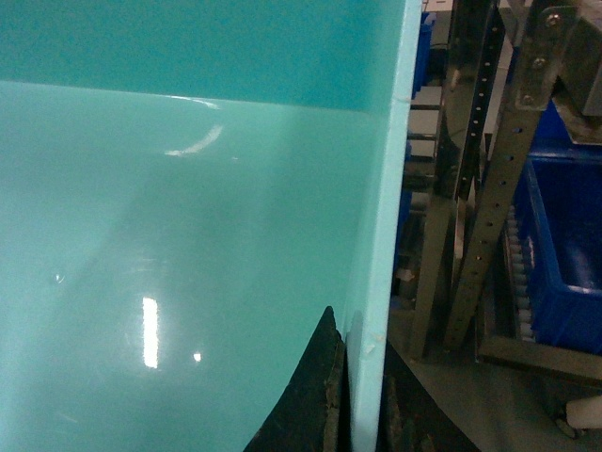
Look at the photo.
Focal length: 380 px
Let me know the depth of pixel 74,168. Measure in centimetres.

roughly 19.5cm

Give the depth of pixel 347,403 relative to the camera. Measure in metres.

roughly 0.074m

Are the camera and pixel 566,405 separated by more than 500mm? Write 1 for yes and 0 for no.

1

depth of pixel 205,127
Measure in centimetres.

roughly 19.4cm

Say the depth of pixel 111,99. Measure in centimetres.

roughly 20.4cm

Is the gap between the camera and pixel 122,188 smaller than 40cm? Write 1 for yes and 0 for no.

1

